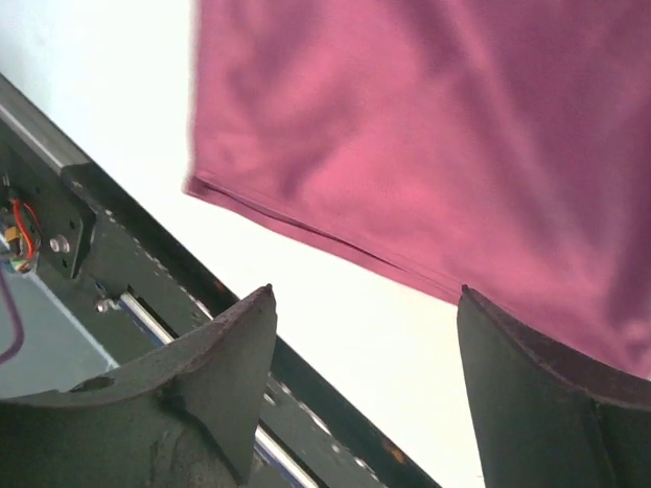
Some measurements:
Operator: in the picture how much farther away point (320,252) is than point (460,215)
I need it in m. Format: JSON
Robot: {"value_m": 0.052}
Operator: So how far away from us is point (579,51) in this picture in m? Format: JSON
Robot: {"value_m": 0.146}
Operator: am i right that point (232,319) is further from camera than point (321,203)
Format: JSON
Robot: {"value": false}
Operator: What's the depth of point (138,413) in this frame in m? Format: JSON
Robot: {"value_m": 0.064}
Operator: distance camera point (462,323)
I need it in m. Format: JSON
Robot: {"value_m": 0.139}
